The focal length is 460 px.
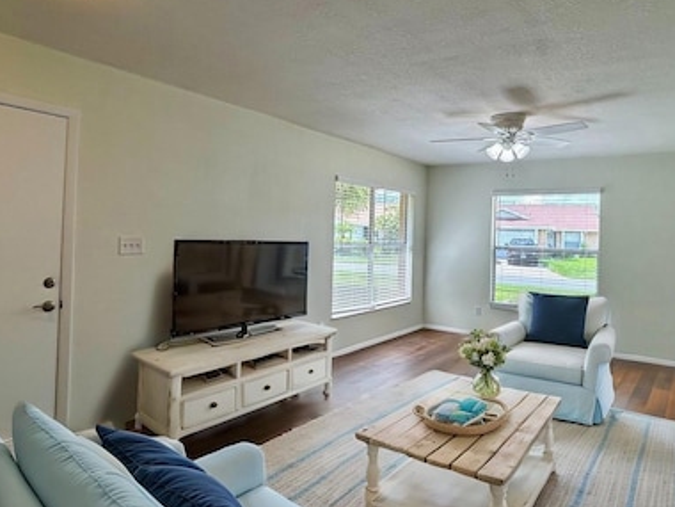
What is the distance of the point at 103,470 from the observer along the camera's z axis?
3.62ft

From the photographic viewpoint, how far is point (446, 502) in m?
2.40

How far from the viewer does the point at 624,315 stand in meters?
5.37

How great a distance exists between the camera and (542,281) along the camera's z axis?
235 inches

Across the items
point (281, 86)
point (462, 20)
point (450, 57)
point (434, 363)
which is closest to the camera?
point (462, 20)

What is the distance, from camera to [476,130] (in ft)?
14.7

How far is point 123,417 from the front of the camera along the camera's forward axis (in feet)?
10.8

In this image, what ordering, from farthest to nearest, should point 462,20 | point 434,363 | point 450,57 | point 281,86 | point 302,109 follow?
point 434,363 → point 302,109 → point 281,86 → point 450,57 → point 462,20

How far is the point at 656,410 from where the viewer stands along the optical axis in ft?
12.3

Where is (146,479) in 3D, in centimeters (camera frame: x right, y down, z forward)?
(-48, 57, 122)

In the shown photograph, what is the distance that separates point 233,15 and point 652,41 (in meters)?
2.17

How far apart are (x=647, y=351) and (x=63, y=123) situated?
20.0ft

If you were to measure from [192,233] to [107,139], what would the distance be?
3.04 ft

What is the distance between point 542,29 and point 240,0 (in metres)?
1.49

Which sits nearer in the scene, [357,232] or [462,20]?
[462,20]

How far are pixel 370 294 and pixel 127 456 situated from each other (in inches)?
180

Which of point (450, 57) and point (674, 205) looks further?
point (674, 205)

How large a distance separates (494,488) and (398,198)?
4.66 meters

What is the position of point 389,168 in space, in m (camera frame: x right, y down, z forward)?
(0.70, -1.13, 5.94)

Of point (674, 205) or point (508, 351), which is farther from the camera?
point (674, 205)

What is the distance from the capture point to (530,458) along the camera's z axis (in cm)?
281

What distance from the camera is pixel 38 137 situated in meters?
2.80

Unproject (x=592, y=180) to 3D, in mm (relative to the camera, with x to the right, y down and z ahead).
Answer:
(3154, -914, 5529)
